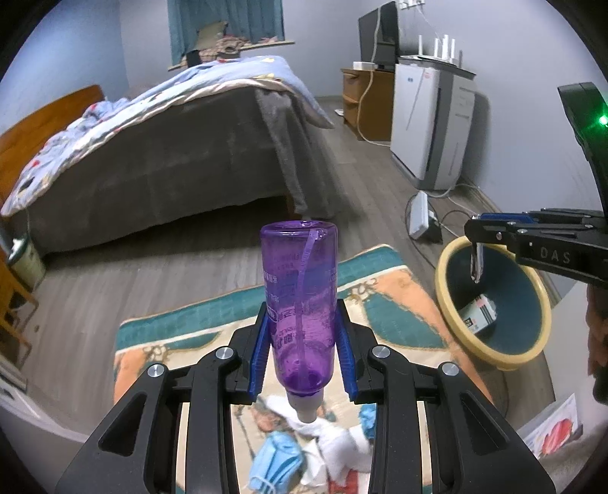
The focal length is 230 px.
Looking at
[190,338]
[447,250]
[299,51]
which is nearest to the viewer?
[190,338]

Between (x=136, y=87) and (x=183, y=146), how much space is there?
183.8cm

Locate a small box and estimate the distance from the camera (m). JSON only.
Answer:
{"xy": [479, 315], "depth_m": 0.400}

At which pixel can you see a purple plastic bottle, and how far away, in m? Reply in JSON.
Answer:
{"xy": [299, 300], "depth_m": 0.097}

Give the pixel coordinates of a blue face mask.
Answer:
(276,462)

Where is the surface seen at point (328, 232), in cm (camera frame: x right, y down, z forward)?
(1.0, -0.8, 9.8)

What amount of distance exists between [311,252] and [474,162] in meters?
1.16

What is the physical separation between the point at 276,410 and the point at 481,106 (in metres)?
1.22

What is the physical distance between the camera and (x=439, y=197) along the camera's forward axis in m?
0.92

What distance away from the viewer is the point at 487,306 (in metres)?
0.39

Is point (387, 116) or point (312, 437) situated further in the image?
point (387, 116)

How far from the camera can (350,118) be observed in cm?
148.8

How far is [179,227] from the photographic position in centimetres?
86.6

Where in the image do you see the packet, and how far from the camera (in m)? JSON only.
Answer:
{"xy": [477, 264], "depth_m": 0.159}

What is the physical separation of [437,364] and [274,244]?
0.905 feet

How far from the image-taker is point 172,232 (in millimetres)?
845

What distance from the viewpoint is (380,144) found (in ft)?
4.48

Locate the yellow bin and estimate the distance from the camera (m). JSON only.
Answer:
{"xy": [448, 304], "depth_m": 0.273}

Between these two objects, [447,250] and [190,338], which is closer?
[190,338]

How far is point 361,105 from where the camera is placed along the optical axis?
1233mm

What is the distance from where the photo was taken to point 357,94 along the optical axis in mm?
1231

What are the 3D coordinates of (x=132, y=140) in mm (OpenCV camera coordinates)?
(-545, -350, 530)
